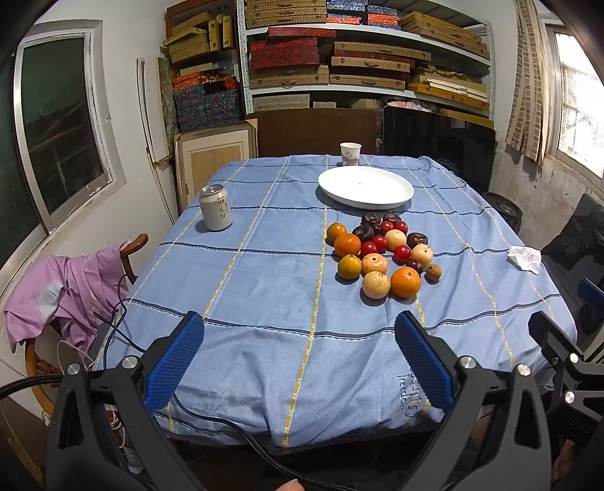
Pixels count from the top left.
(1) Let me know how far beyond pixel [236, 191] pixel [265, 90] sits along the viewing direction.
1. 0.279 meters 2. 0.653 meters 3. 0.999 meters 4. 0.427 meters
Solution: 2. 0.653 meters
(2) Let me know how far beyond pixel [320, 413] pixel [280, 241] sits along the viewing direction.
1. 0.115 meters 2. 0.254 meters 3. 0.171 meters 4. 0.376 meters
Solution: 2. 0.254 meters
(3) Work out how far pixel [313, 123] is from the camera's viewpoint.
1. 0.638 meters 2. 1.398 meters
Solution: 2. 1.398 meters
